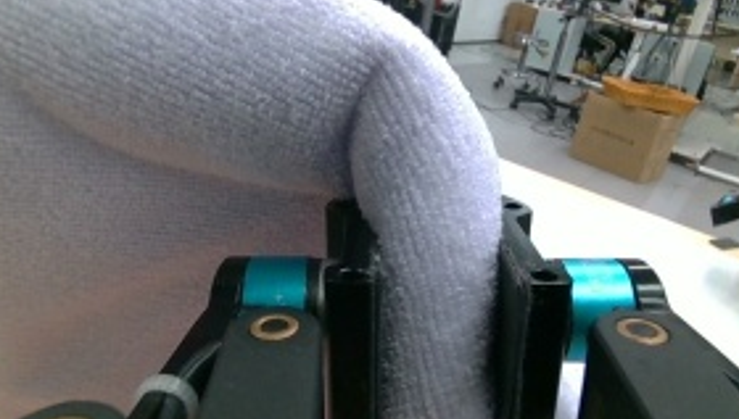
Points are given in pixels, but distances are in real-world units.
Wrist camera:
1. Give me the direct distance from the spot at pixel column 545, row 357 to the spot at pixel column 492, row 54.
It's about 5.431 meters.
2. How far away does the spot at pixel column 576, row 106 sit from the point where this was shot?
About 3.680 meters from the camera.
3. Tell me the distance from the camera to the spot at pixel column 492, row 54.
The spot at pixel column 492, row 54 sits about 5.201 meters away.
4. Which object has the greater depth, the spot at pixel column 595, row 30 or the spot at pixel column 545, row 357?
The spot at pixel column 595, row 30 is the more distant one.
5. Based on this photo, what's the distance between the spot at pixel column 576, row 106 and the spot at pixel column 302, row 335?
Approximately 3.911 meters.
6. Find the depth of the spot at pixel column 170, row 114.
That's 0.098 meters.
